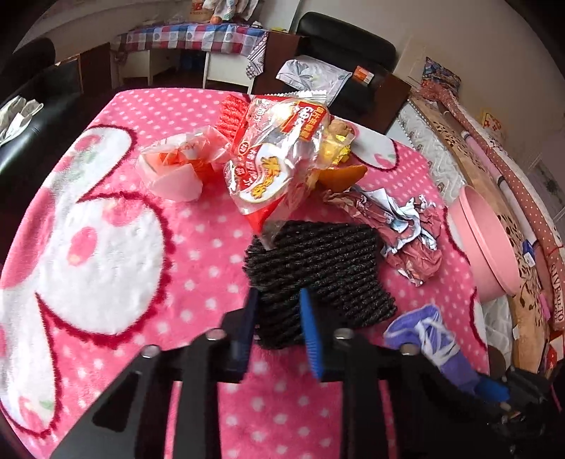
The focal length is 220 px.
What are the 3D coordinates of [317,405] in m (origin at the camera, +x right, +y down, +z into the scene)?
(0.023, 0.103, 0.104)

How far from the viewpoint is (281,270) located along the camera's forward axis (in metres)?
0.131

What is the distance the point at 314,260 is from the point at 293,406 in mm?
95

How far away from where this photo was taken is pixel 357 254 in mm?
149

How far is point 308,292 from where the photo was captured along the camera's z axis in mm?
116

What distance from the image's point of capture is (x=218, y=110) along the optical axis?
0.230 metres

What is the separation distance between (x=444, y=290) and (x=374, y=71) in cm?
171.0

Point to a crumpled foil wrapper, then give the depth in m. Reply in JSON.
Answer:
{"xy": [399, 226], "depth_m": 0.169}

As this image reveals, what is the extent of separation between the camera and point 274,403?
0.330 ft

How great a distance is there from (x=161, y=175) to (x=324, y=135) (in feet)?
0.341

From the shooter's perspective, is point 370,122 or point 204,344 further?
point 370,122

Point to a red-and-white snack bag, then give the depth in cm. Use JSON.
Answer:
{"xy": [279, 166], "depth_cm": 11.7}

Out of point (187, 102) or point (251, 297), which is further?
point (187, 102)

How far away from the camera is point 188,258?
135 millimetres

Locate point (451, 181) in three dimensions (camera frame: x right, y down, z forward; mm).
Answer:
(645, -220, 615)

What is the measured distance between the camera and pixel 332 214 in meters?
0.190

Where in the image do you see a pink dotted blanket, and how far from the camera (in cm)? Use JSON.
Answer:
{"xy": [117, 226], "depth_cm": 12.9}

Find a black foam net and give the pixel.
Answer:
[318,258]

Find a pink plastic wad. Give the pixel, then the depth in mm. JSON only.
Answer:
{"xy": [180, 166], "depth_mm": 128}

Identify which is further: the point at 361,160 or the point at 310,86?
the point at 310,86

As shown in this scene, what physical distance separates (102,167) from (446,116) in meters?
1.659

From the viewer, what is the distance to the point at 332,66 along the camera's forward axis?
1105mm

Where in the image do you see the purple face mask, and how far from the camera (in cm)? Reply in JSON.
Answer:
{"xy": [424, 328], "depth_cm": 10.5}
